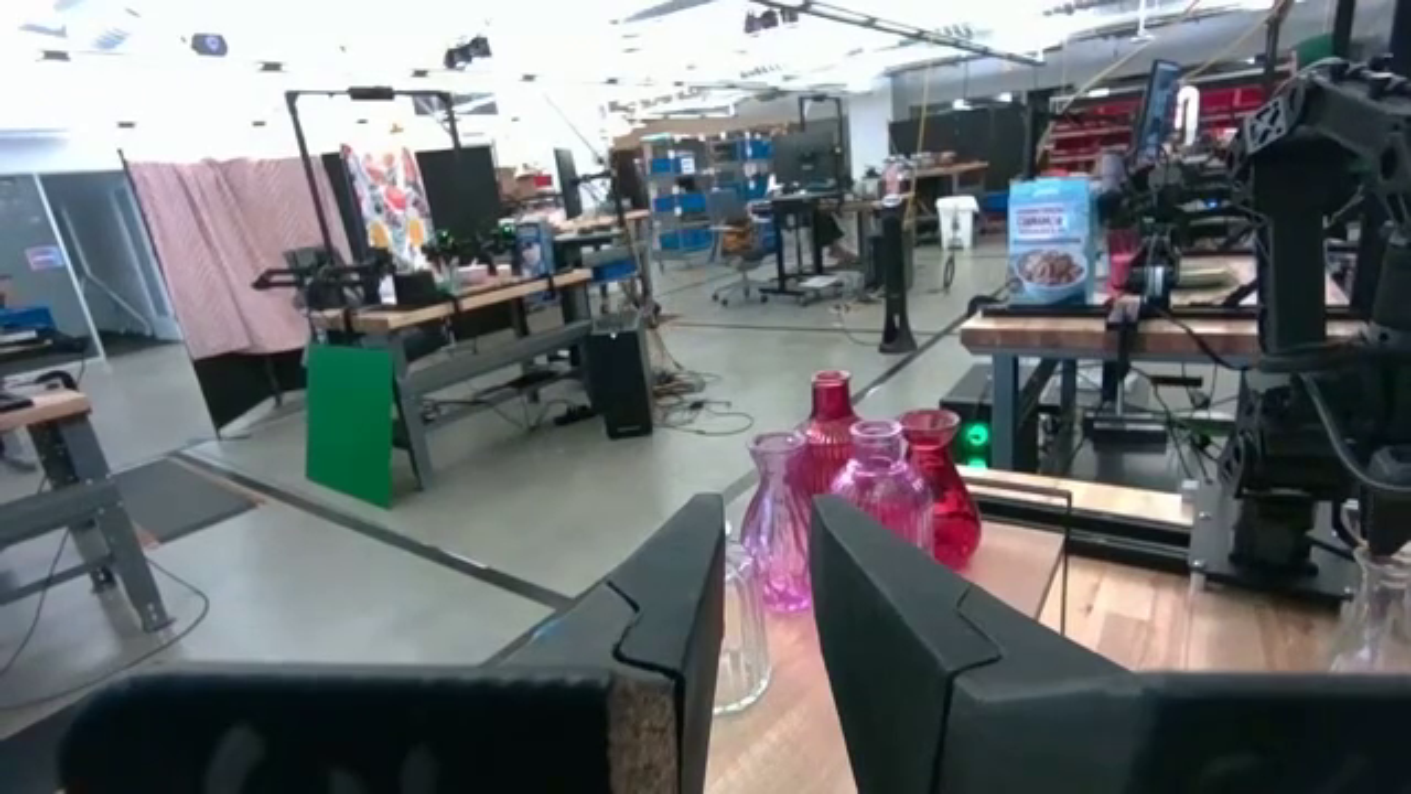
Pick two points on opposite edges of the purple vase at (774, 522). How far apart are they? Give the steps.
Actual size ≈ 11.1 cm
Opposite edges: (772, 433), (777, 609)
Apparent size = √((777 − 772)² + (609 − 433)²) = 176 px
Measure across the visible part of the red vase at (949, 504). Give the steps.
Actual size ≈ 10.7 cm
Opposite edges: (928, 411), (964, 566)
Apparent size = √((964 − 928)² + (566 − 411)²) = 159 px
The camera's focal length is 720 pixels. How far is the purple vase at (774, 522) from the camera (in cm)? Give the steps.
Distance from the camera = focal length × actual size / apparent size = 720 × 11.1 / 176 = 45.4 cm
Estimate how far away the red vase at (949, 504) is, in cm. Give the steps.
Distance from the camera = focal length × actual size / apparent size = 720 × 10.7 / 159 = 48.5 cm
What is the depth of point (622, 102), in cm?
562.3
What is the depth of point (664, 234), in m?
5.964
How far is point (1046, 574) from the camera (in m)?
0.465
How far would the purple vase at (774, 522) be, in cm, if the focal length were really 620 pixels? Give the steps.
Distance from the camera = focal length × actual size / apparent size = 620 × 11.1 / 176 = 39.1 cm
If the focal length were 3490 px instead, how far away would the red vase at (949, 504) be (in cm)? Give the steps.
Distance from the camera = focal length × actual size / apparent size = 3490 × 10.7 / 159 = 234.9 cm
